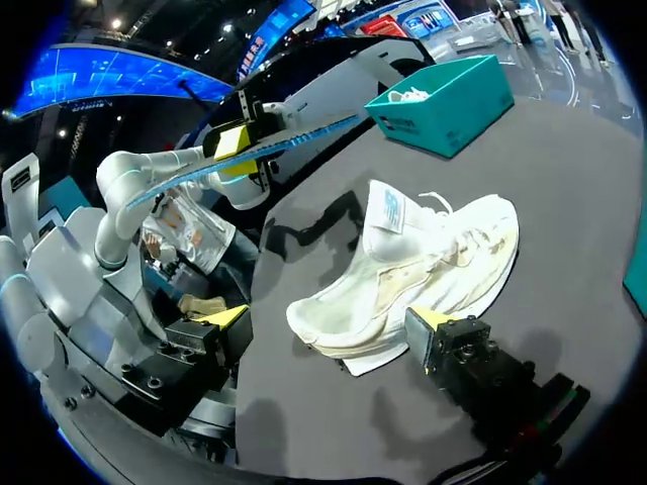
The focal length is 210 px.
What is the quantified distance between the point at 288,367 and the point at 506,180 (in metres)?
0.472

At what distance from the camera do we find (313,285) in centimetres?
41.5

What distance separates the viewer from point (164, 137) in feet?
11.846

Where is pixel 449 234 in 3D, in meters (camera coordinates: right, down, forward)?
(0.112, 0.002, 0.176)

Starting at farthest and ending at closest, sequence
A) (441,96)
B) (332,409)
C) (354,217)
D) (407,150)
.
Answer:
(407,150), (354,217), (441,96), (332,409)

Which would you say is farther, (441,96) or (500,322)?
(441,96)

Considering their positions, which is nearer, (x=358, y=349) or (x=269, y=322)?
(x=358, y=349)

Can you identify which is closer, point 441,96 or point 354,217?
point 441,96

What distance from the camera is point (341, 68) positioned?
1.985 meters

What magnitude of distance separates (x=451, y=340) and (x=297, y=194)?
0.884 metres

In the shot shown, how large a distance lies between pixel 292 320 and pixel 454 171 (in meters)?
0.380

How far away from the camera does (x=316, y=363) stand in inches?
10.94

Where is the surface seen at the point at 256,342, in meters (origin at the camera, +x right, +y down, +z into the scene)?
(-0.155, 0.236, 0.403)

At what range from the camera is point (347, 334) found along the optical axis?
0.187 m

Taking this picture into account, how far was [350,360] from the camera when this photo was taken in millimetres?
222

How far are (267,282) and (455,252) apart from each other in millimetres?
484

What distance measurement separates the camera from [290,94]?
2141 mm

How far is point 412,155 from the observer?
0.493 metres

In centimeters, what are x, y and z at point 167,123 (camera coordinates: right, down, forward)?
(-379.5, -258.1, 350.3)

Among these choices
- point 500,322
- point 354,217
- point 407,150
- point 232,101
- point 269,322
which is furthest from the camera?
point 232,101

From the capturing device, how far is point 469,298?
0.573 ft

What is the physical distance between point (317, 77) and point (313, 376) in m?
2.723

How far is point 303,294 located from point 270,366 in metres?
0.160
